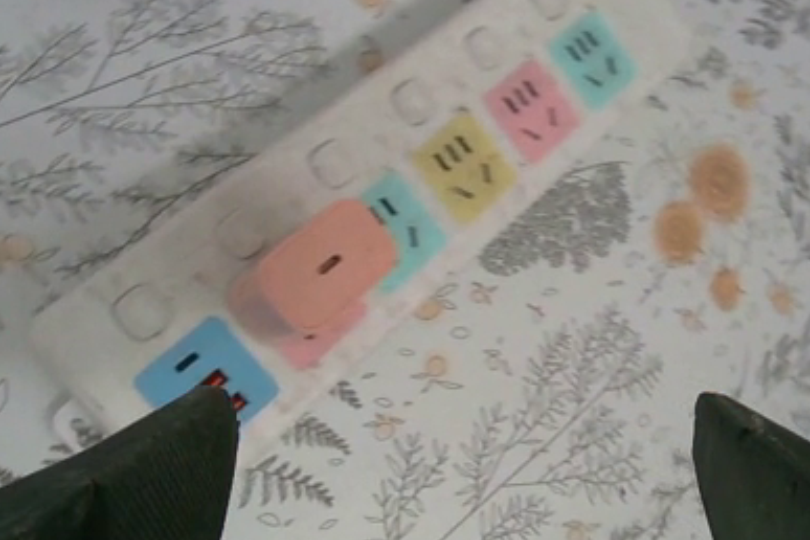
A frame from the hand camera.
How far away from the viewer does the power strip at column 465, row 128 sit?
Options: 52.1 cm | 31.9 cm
31.9 cm

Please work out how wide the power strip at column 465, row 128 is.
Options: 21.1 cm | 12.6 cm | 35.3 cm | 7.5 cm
7.5 cm

